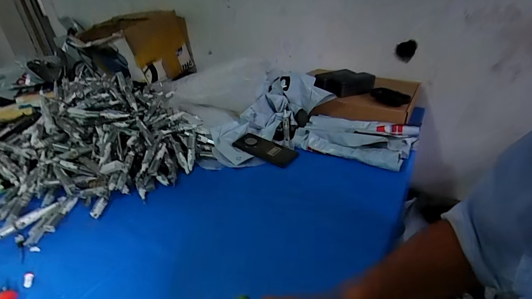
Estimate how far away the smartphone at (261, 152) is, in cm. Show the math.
Edge pixels: (237, 139), (293, 161)
Physical span across the view ≈ 15.7 cm
Span in pixels = √((293 - 237)² + (161 - 139)²) = 60 px
Focal length ≈ 280 px
Distance from the camera = focal length · physical span / span in pixels = 280 · 15.7 / 60 = 73.3 cm
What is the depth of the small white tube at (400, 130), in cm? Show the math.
Edge pixels: (375, 129), (419, 130)
Physical span across the view ≈ 11.2 cm
Span in pixels = √((419 - 375)² + (130 - 129)²) = 44 px
Distance from the camera = focal length · physical span / span in pixels = 280 · 11.2 / 44 = 71.3 cm
